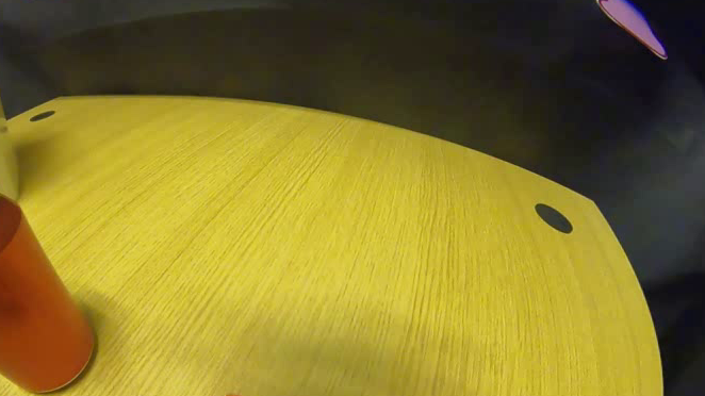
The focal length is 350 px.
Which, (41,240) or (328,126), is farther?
(328,126)

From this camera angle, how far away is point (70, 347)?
0.326 feet

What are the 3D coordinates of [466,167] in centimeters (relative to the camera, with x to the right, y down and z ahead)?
(14.7, -5.0, 41.7)

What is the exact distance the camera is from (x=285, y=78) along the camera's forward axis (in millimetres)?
469

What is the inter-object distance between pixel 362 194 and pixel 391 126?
0.230 meters

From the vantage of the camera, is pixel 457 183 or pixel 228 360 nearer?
pixel 228 360

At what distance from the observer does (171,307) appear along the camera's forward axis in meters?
0.159

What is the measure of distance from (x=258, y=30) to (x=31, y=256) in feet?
1.446

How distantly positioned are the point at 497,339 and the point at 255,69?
0.475m

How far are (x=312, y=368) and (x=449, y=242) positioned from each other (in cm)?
16.5

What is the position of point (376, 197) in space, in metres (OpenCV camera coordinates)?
(0.021, -0.001, 0.300)

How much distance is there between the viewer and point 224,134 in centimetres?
36.7

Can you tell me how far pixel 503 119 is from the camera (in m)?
0.445

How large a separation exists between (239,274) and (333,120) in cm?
32.1

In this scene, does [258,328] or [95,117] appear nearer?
[258,328]

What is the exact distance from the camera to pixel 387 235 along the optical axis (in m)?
0.256

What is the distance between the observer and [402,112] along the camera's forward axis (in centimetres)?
47.9

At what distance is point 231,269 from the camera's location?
0.634 ft

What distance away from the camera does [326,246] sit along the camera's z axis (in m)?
0.230

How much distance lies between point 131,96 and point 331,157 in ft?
1.389

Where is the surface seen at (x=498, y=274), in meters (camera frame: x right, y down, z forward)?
(0.120, 0.058, 0.249)

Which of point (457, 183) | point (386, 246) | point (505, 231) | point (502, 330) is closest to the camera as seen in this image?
point (502, 330)

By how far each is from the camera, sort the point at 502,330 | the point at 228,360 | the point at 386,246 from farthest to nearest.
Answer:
the point at 386,246 > the point at 502,330 > the point at 228,360
